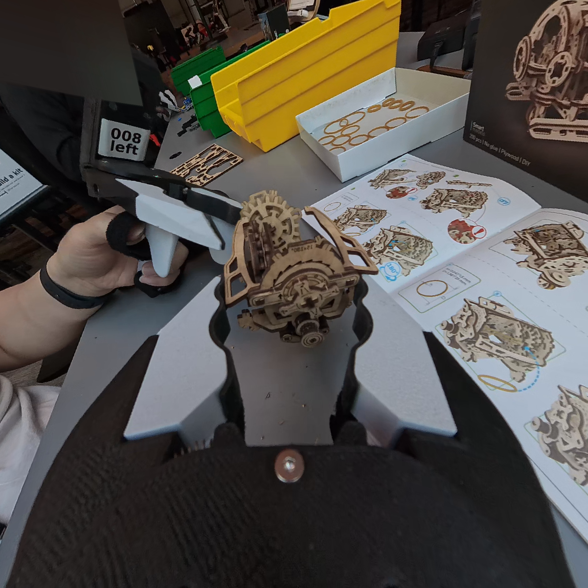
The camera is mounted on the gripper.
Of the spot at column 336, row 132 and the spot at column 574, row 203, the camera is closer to the spot at column 574, row 203.
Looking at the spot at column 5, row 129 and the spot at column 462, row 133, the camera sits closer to the spot at column 462, row 133.
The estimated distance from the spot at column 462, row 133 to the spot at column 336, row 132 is 6.9 inches.
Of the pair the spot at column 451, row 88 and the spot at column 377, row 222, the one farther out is the spot at column 451, row 88.
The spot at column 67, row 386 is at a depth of 9.4 inches.
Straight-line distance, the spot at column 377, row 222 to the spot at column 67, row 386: 13.0 inches.
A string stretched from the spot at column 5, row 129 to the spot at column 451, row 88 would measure 39.9 inches.
